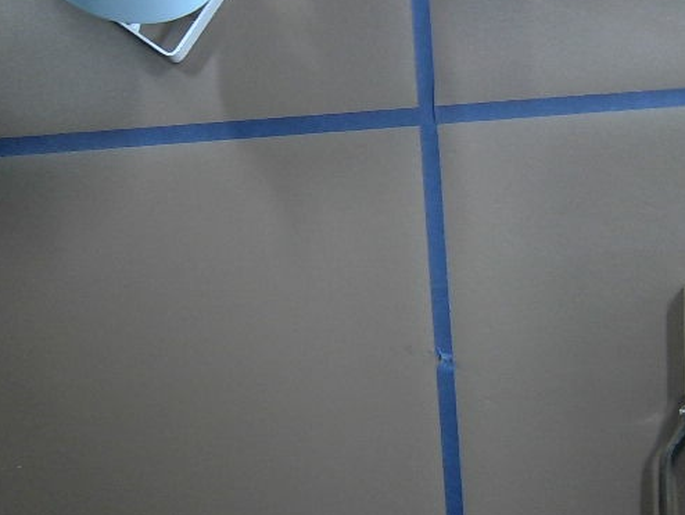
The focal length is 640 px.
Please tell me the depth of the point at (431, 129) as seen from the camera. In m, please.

around 0.350 metres

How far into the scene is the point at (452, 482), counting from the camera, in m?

around 0.357 metres

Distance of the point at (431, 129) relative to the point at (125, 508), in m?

around 0.266 metres

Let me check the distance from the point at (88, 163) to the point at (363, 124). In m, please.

around 0.149 metres

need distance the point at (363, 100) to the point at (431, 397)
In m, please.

around 0.166 metres

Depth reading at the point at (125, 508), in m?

around 0.352 metres

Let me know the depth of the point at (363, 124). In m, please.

around 0.349 metres

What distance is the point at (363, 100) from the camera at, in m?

around 0.348 metres

